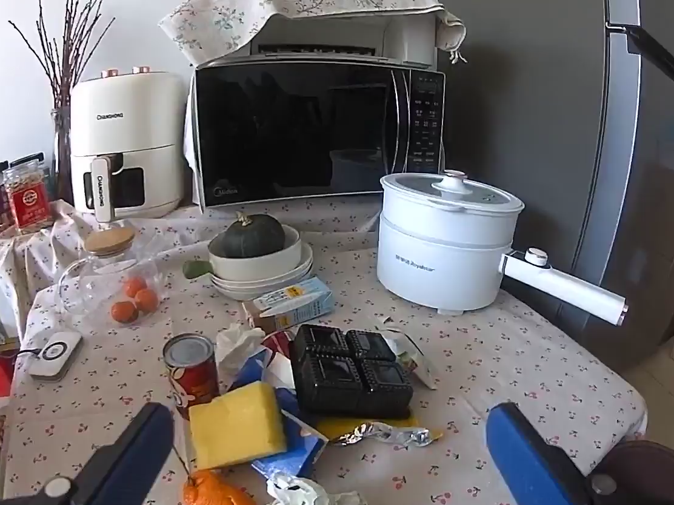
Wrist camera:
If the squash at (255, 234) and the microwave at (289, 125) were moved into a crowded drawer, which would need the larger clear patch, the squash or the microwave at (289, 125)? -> the microwave
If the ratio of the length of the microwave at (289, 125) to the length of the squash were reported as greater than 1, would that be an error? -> no
